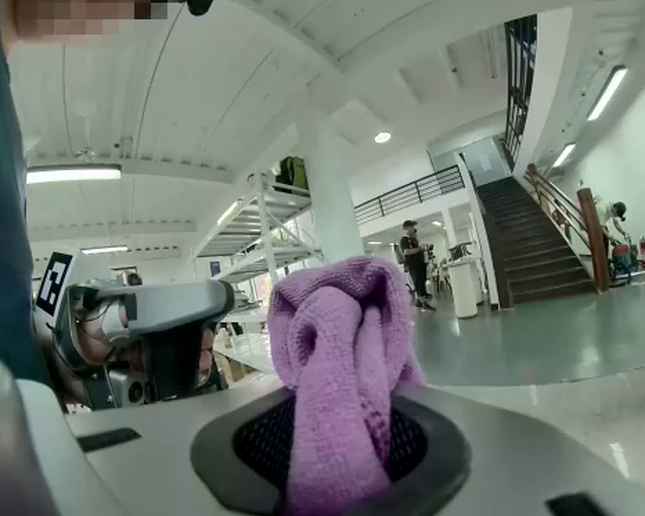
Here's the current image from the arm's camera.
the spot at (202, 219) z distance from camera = 382.6 centimeters.
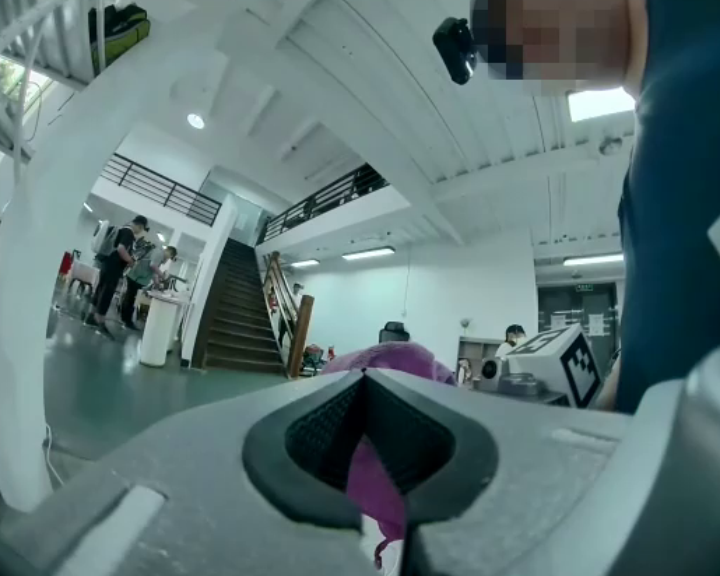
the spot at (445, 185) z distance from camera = 204.1 centimeters.
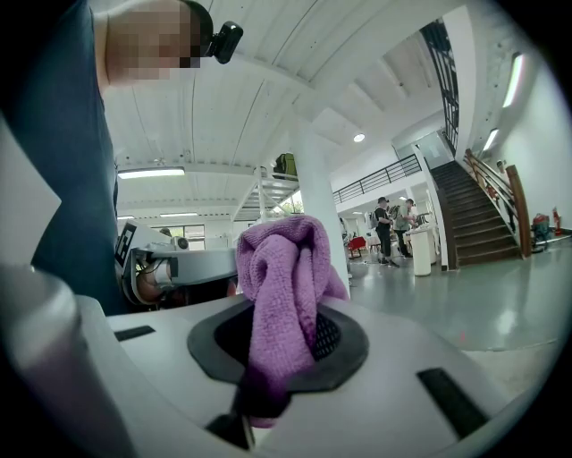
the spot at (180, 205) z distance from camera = 369.5 centimeters.
